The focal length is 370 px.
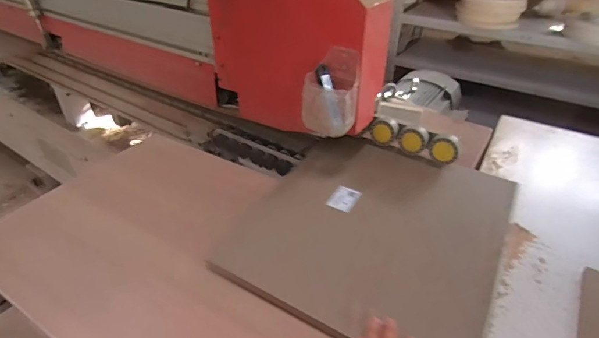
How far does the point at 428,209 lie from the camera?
2.093 feet

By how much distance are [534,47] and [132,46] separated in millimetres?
1975

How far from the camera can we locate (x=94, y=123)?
1.474 m

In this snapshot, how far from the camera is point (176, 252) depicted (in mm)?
605

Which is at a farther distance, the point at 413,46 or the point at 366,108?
the point at 413,46

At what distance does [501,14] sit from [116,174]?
5.744 feet

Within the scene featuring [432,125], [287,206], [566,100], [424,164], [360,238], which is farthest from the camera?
[566,100]

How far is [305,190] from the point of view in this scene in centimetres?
69.7

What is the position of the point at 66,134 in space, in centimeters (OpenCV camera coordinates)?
(-89.6, -13.3, 142.7)

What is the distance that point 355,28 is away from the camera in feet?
2.057

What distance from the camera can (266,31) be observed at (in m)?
0.735

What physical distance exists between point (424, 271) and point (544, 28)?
1.849 m

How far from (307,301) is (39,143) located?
5.546 feet

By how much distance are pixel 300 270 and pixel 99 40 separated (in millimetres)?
1030

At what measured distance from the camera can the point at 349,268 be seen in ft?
1.824

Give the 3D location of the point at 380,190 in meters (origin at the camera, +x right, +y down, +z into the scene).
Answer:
(0.150, 0.039, 0.689)

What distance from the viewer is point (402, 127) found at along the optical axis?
765 millimetres

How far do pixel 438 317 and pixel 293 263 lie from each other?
213 mm

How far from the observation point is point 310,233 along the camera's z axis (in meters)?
0.608

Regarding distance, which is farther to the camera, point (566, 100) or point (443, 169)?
point (566, 100)

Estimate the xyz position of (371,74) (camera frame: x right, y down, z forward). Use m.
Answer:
(0.137, -0.178, 0.702)

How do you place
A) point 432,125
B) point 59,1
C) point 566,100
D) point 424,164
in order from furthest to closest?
point 566,100 → point 59,1 → point 432,125 → point 424,164

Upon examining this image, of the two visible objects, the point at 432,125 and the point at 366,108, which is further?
the point at 432,125
